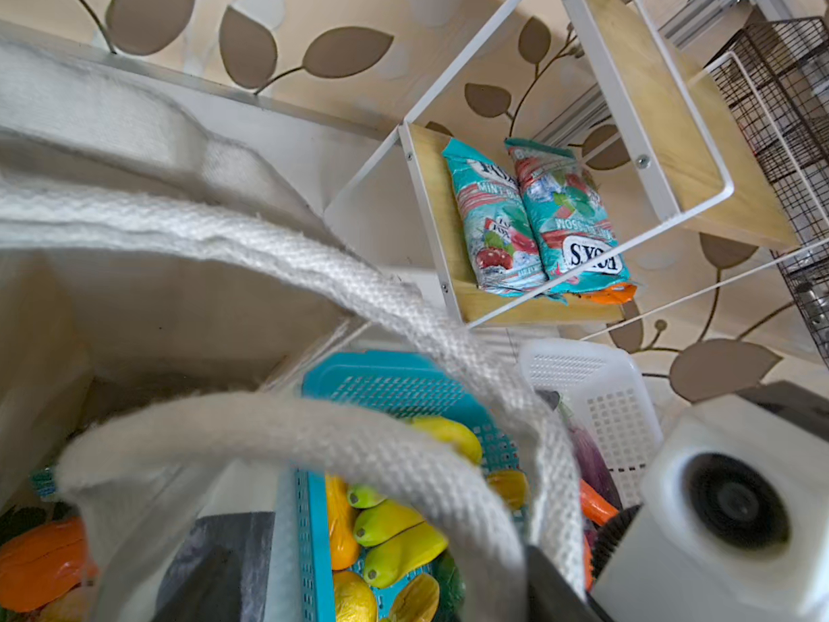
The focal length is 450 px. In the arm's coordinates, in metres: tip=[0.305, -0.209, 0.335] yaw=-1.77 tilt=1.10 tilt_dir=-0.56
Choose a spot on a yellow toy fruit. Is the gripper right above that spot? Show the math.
Yellow toy fruit: at (353, 598)
Spot straight below the gripper: (373, 577)
Gap right in the image: about 0.163 m, ignoring height (the point only appears left of the landing spot because of the viewpoint)
Gap up in the image: about -0.004 m
Image right, in the arm's axes = (cos(yaw), sin(yaw)) = (cos(-1.77), sin(-1.77)) = (-0.198, -0.980)
Image up, in the arm's axes = (-sin(yaw), cos(yaw)) = (0.980, -0.198)
Move = gap right * image right + gap up * image up = 0.163 * (-0.198, -0.980) + (-0.004) * (0.980, -0.198) = (-0.036, -0.159) m
Target = tip + move = (0.305, -0.209) + (-0.036, -0.159) = (0.269, -0.368) m
Distance to move = sqrt((-0.036)^2 + (-0.159)^2) = 0.163 m
Lined up (within 0.02 m)? 0.163 >= 0.02, so no
